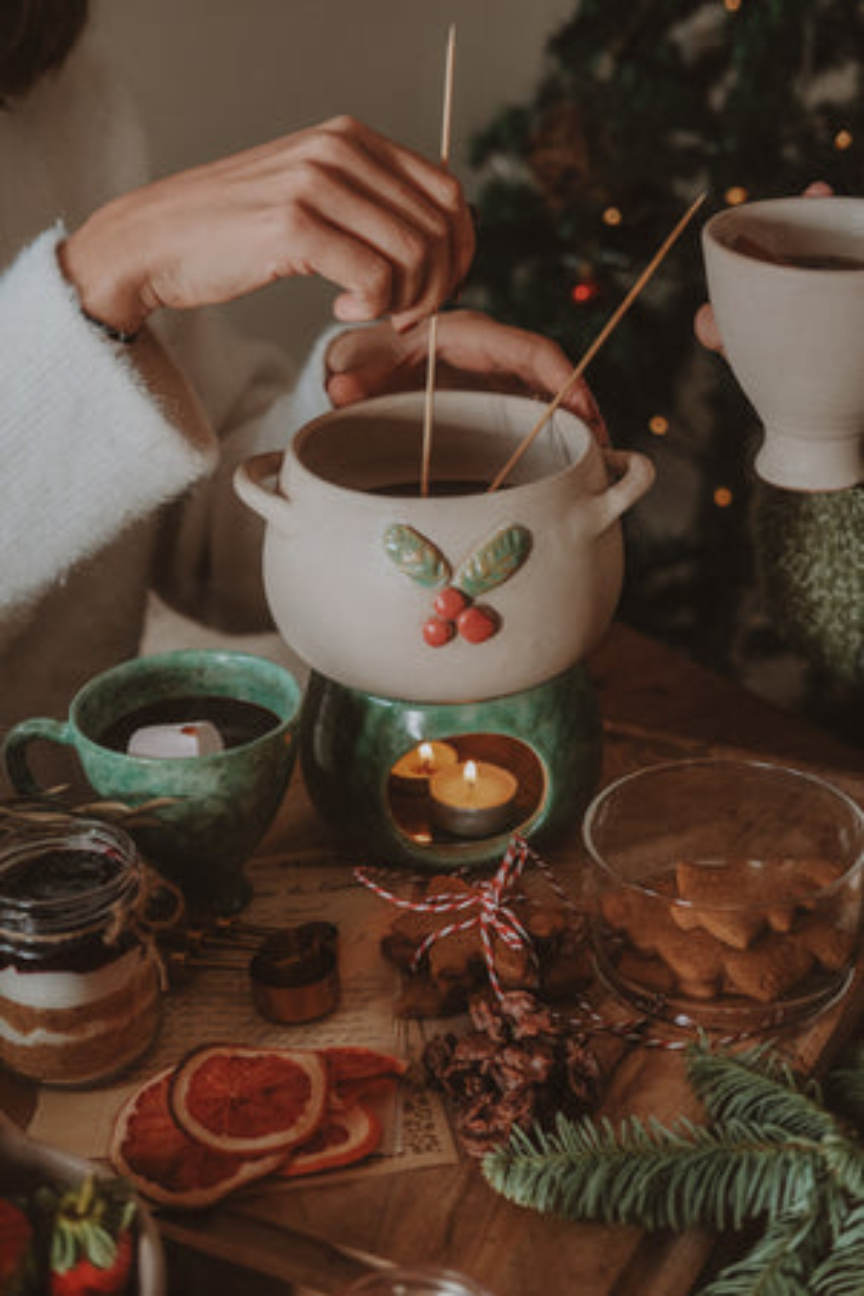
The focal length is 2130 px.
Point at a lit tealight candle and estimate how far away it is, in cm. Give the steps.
Position in the image: (473, 799)
Endpoints: (433, 804), (516, 790)
Apparent size = sqrt((516 - 433)^2 + (804 - 790)^2) = 84 px
Physical size ≈ 3.8 cm
Distance from the camera = focal length * physical size / apparent size = 2130 * 3.8 / 84 = 96.4 cm
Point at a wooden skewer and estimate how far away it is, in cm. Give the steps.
Position in the image: (433, 318)
Endpoints: (421, 491), (450, 24)
Apparent size = sqrt((450 - 421)^2 + (491 - 24)^2) = 468 px
Physical size ≈ 19.8 cm
Distance from the camera = focal length * physical size / apparent size = 2130 * 19.8 / 468 = 90.1 cm
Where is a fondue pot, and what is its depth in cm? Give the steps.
Position in the image: (444, 600)
Endpoints: (439, 393), (444, 865)
Apparent size = sqrt((444 - 439)^2 + (865 - 393)^2) = 472 px
Physical size ≈ 19.6 cm
Distance from the camera = focal length * physical size / apparent size = 2130 * 19.6 / 472 = 88.4 cm
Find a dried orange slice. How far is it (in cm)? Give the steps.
Position in the image: (174, 1153)
Endpoints: (116, 1118), (234, 1188)
Apparent size = sqrt((234 - 116)^2 + (1188 - 1118)^2) = 137 px
Physical size ≈ 5.1 cm
Distance from the camera = focal length * physical size / apparent size = 2130 * 5.1 / 137 = 79.3 cm
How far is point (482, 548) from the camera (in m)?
0.853
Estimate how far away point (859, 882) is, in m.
0.856
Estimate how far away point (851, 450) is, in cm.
90.4
